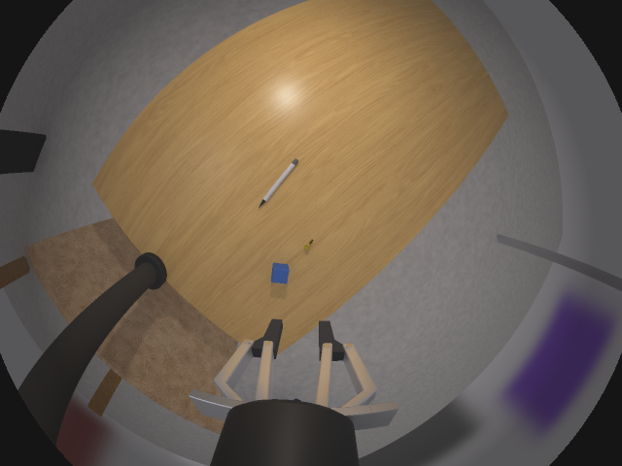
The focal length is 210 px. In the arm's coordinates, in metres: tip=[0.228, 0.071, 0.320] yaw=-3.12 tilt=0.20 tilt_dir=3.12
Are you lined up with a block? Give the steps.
Block: pixel (280, 273)
Where the gripper would land: (282, 240)
Gap right in the image: about -0.008 m
Gap up in the image: about -0.061 m
Image right, in the arm's axes = (cos(yaw), sin(yaw)) = (cos(-3.12), sin(-3.12)) = (-1.000, -0.022)
Image up, in the arm's axes = (-sin(yaw), cos(yaw)) = (0.022, -1.000)
Move = gap right * image right + gap up * image up = -0.008 * (-1.000, -0.022) + (-0.061) * (0.022, -1.000) = (0.007, 0.061) m
New position = tip + move = (0.228, 0.071) + (0.007, 0.061) = (0.235, 0.132) m
Length of the move = sqrt(0.007^2 + 0.061^2) = 0.061 m
Lined up (within 0.02 m)? 0.061 >= 0.02, so no
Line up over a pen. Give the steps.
Pen: pixel (279, 182)
Where the gripper would land: (282, 240)
Gap right in the image: about -0.005 m
Gap up in the image: about 0.122 m
Image right, in the arm's axes = (cos(yaw), sin(yaw)) = (cos(-3.12), sin(-3.12)) = (-1.000, -0.022)
Image up, in the arm's axes = (-sin(yaw), cos(yaw)) = (0.022, -1.000)
Move = gap right * image right + gap up * image up = -0.005 * (-1.000, -0.022) + 0.122 * (0.022, -1.000) = (0.008, -0.122) m
New position = tip + move = (0.228, 0.071) + (0.008, -0.122) = (0.236, -0.051) m
Length of the move = sqrt(0.008^2 + (-0.122)^2) = 0.122 m
Already lined up (within 0.02 m)? 0.122 >= 0.02, so no
